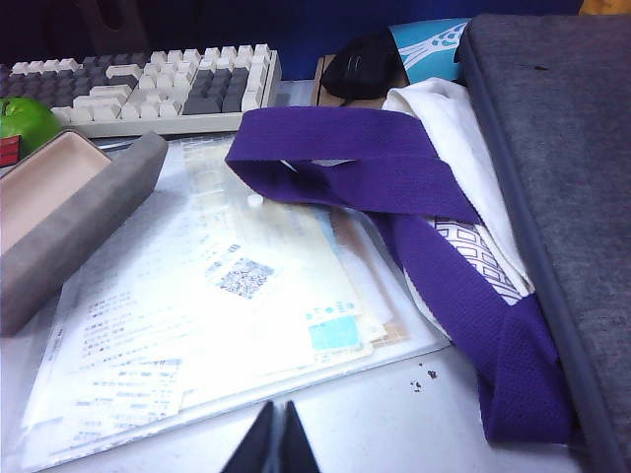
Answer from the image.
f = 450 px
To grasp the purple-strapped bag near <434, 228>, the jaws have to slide right.
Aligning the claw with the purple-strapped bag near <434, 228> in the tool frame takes 6.8 cm to the right and 4.4 cm down.
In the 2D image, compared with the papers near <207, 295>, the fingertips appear lower.
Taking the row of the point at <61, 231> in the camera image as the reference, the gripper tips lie below it.
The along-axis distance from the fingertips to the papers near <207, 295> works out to 14.9 cm.
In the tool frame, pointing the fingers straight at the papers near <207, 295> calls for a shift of 6.3 cm to the left and 9.1 cm down.
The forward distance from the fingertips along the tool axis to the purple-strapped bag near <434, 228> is 15.1 cm.
